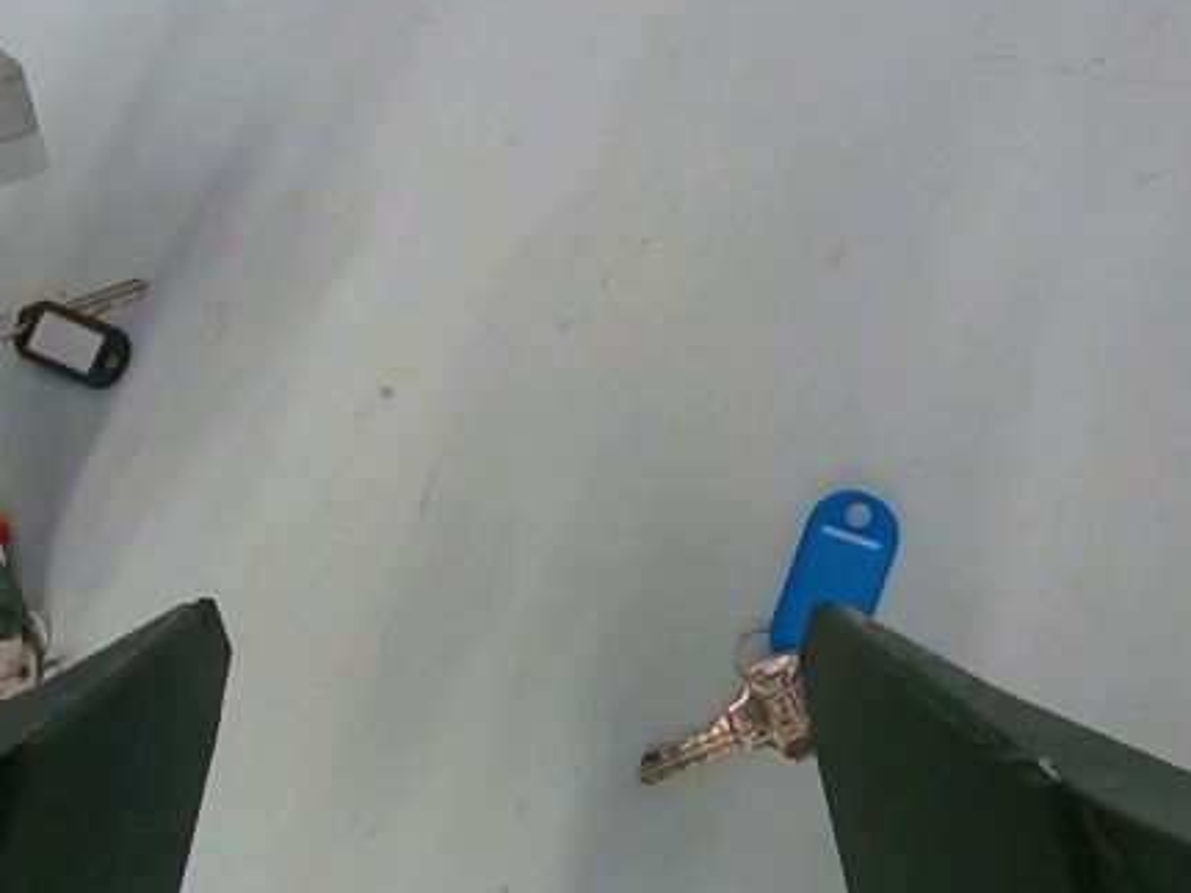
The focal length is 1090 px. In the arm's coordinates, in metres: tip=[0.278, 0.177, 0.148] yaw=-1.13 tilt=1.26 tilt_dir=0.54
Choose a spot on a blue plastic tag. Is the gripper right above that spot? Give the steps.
Blue plastic tag: pixel (833, 570)
Spot straight below the gripper: (680, 748)
Error right in the picture ≈ 0.040 m
Error up in the picture ≈ 0.040 m
Picture right, in the arm's axes = (cos(yaw), sin(yaw)) = (cos(-1.13), sin(-1.13)) = (0.427, -0.904)
Picture up, in the arm's axes = (-sin(yaw), cos(yaw)) = (0.904, 0.427)
Move = error right × picture right + error up × picture up = 0.040 × (0.427, -0.904) + 0.040 × (0.904, 0.427) = (0.053, -0.019) m
Target = tip + move = (0.278, 0.177) + (0.053, -0.019) = (0.331, 0.158) m
Distance to move = √(0.053² + (-0.019)²) = 0.056 m
Lined up (within 0.02 m)? 0.056 ≥ 0.02, so no
